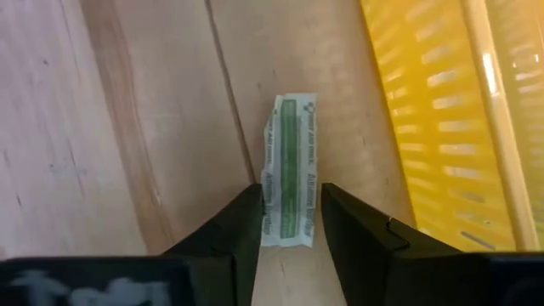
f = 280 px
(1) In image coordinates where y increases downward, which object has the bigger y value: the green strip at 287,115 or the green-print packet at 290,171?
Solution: the green-print packet
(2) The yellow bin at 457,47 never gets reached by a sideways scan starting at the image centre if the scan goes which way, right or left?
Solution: left
